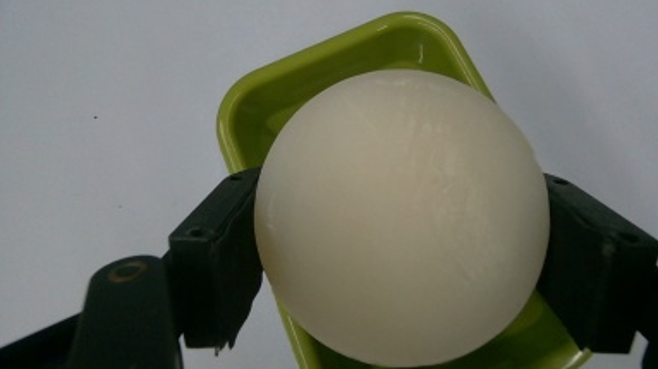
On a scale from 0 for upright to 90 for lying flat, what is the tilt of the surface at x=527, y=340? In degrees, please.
22
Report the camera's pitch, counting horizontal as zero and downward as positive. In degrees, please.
76
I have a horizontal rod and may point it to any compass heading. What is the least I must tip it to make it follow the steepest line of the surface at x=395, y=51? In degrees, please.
78
